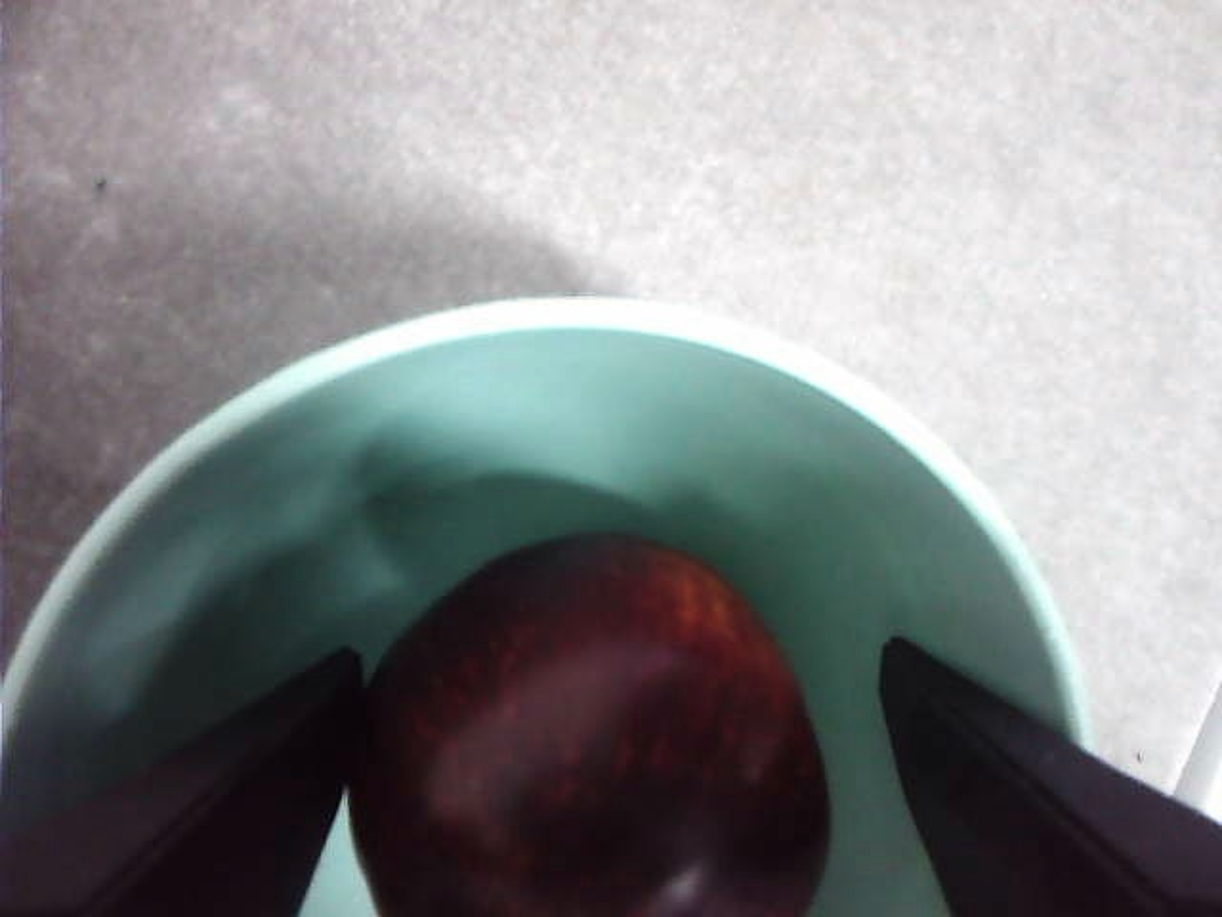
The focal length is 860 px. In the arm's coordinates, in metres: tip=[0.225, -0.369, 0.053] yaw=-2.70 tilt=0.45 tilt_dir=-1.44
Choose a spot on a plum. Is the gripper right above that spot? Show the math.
Plum: pixel (594, 736)
Where the gripper would land: (632, 667)
Offset right in the image ≈ -0.009 m
Offset up in the image ≈ -0.002 m
Image right, in the arm's axes = (cos(yaw), sin(yaw)) = (cos(-2.70), sin(-2.70)) = (-0.904, -0.427)
Image up, in the arm's axes = (-sin(yaw), cos(yaw)) = (0.427, -0.904)
Move = offset right · image right + offset up · image up = -0.009 · (-0.904, -0.427) + (-0.002) · (0.427, -0.904) = (0.007, 0.006) m
Target = tip + move = (0.225, -0.369) + (0.007, 0.006) = (0.232, -0.363) m
Length of the move = √(0.007² + 0.006²) = 0.009 m
Lined up (within 0.02 m)? 0.009 < 0.02, so yes
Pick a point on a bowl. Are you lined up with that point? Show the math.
Bowl: pixel (573, 394)
Where the gripper would land: (632, 667)
Offset right in the image ≈ -0.009 m
Offset up in the image ≈ 0.039 m
Image right, in the arm's axes = (cos(yaw), sin(yaw)) = (cos(-2.70), sin(-2.70)) = (-0.904, -0.427)
Image up, in the arm's axes = (-sin(yaw), cos(yaw)) = (0.427, -0.904)
Move = offset right · image right + offset up · image up = -0.009 · (-0.904, -0.427) + 0.039 · (0.427, -0.904) = (0.025, -0.031) m
Target = tip + move = (0.225, -0.369) + (0.025, -0.031) = (0.250, -0.400) m
Length of the move = √(0.025² + (-0.031)²) = 0.040 m
Lined up (within 0.02 m)? 0.040 ≥ 0.02, so no
